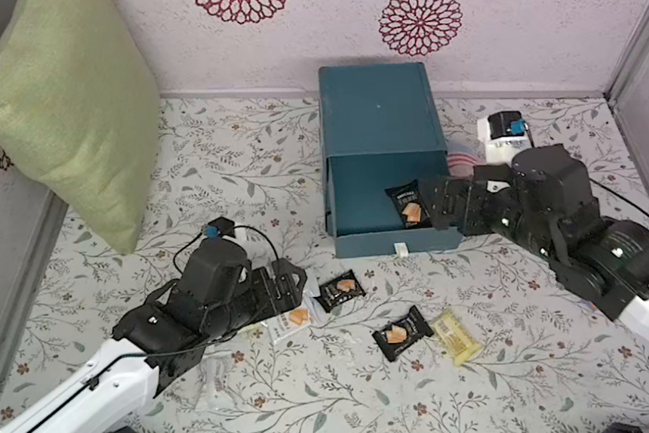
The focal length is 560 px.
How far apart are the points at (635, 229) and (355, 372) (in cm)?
49.8
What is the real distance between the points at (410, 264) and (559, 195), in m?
0.483
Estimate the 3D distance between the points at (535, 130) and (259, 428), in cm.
79.1
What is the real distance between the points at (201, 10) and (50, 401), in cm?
80.0
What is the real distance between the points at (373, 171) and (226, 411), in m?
0.427
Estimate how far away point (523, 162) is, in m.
0.561
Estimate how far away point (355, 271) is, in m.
0.963
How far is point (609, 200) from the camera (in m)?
1.070
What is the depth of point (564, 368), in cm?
86.9
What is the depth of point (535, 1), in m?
1.115
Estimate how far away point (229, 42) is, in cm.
118.1
